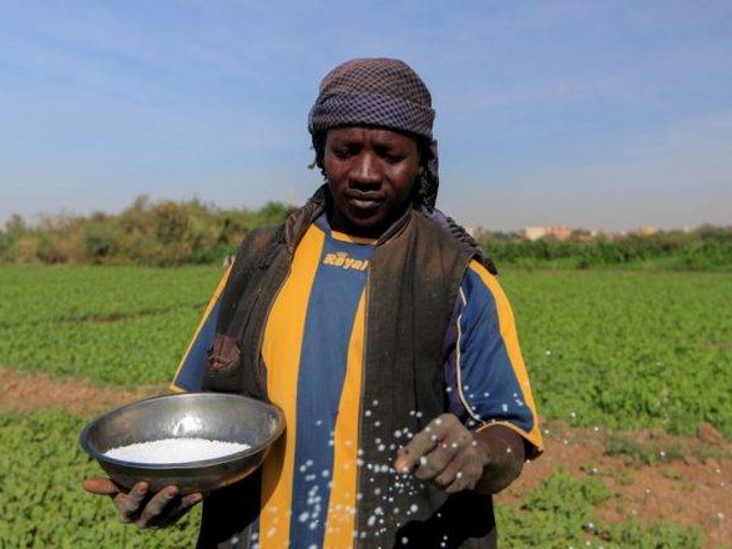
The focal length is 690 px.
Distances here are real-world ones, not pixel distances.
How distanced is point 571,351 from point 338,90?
10.0 metres

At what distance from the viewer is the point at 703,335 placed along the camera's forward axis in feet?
44.0

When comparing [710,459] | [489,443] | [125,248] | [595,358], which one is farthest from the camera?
[125,248]

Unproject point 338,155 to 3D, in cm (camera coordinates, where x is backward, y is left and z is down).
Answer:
(-169, 7, -29)

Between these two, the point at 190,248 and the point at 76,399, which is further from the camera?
the point at 190,248

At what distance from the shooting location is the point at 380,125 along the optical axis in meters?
1.62

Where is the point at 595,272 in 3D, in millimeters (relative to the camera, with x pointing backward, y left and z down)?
(-36305, -11940, -101)

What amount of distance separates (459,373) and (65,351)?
1056 cm

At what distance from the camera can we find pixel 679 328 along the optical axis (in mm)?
14050

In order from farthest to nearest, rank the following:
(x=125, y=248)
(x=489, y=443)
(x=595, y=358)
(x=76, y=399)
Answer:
(x=125, y=248)
(x=595, y=358)
(x=76, y=399)
(x=489, y=443)

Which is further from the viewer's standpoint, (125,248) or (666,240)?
(666,240)

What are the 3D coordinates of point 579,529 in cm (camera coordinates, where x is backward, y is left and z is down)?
(-474, -145, 174)

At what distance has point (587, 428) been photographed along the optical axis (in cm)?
716

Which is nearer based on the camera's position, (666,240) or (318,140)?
(318,140)

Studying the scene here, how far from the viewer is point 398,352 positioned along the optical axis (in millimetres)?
1607

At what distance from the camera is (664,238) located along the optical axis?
51305mm

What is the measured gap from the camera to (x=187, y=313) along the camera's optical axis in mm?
16307

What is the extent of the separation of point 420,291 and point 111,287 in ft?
77.9

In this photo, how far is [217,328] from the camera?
1838 millimetres

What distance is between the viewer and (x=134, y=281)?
88.4 feet

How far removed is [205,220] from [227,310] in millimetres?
44291

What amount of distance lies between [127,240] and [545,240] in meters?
27.8

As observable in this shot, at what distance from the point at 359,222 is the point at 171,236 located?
4235 centimetres
